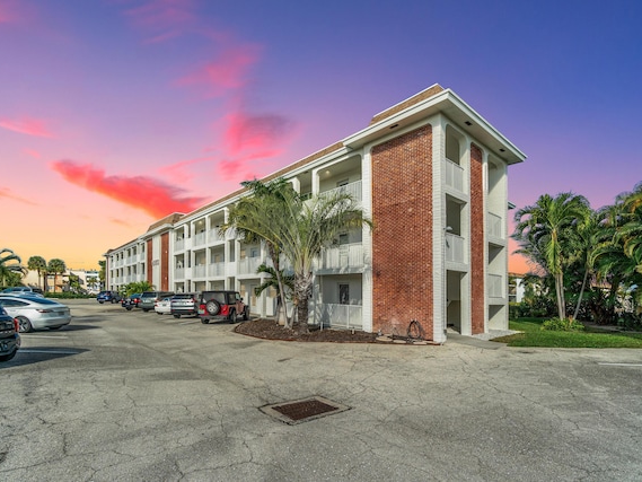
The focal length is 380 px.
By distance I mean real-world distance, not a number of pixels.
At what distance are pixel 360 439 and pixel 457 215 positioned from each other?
15.3 metres

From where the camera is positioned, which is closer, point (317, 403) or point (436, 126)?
point (317, 403)

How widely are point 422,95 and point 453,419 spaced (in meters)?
14.0

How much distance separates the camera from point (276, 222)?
16.3 meters

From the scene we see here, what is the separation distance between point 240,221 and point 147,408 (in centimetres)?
1163

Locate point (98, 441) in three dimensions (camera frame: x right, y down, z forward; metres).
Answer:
(-2.87, 2.60, 4.99)

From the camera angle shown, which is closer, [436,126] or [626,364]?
[626,364]

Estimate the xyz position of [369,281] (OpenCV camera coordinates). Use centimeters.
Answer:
(218, 181, 1674)

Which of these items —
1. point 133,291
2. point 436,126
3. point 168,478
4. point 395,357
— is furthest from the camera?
point 133,291

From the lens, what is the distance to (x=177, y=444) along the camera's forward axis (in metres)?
4.89

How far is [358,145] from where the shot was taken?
1783 cm

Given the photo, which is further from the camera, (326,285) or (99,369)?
(326,285)

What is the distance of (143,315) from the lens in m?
28.9

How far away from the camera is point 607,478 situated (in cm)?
400

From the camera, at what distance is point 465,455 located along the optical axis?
4.57 m

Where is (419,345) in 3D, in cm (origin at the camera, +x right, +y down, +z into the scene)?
(349, 372, 1322)

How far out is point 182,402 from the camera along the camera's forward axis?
6665mm

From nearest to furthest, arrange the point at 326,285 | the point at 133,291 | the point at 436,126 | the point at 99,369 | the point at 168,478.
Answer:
the point at 168,478 → the point at 99,369 → the point at 436,126 → the point at 326,285 → the point at 133,291

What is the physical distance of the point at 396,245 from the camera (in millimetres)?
15786

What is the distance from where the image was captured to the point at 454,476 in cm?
403

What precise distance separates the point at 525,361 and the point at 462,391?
13.4ft

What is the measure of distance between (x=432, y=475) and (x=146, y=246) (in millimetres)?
53391

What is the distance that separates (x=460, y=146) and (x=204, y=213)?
2462cm
